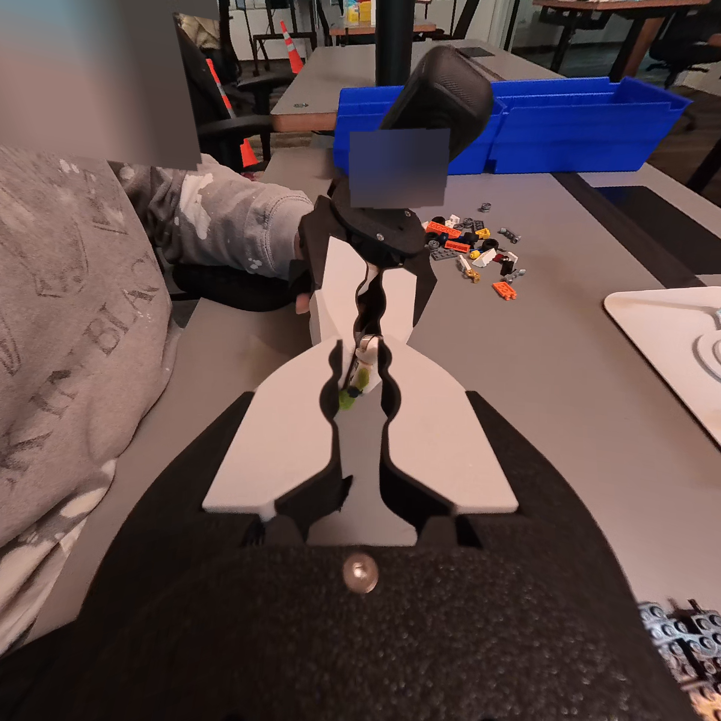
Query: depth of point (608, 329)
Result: Measured from the camera, point (608, 329) is 0.316 m away.
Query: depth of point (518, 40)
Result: Measured from the camera, point (518, 40) is 4.352 m away.
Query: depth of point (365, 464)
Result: Measured from the camera, point (365, 464) is 0.236 m away.
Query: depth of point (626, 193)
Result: Measured from the camera, point (626, 193) is 0.508 m away.
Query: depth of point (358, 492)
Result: Measured from the camera, point (358, 492) is 0.223 m away.
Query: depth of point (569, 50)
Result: Measured from the camera, point (569, 50) is 4.334 m away.
